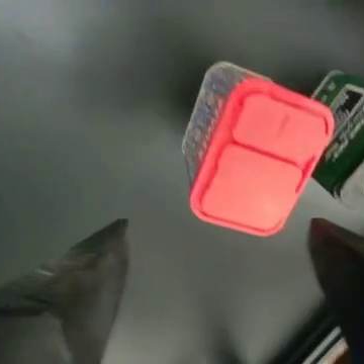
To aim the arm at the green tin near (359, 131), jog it 6.7 centimetres to the right and 2.2 centimetres up.
